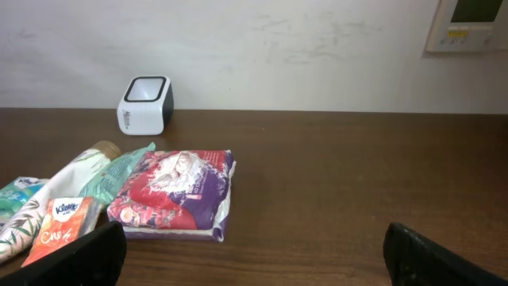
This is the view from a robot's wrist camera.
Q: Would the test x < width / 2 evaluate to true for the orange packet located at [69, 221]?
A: yes
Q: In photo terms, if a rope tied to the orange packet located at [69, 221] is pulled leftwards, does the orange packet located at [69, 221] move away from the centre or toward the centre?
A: away from the centre
